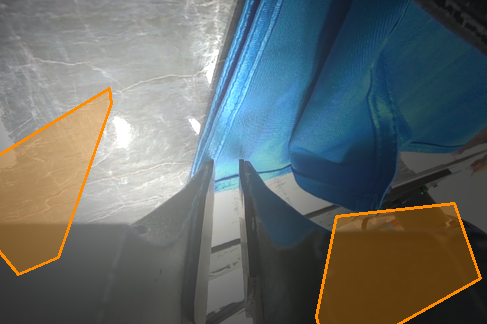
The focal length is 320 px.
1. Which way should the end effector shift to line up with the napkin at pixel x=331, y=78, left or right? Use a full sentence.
In this image, the napkin at pixel x=331, y=78 sits on the gripper's right.
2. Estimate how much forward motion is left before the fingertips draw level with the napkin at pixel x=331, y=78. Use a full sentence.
Depth-wise, along the approach, the napkin at pixel x=331, y=78 lies in front of the fingers by 0.014 m.
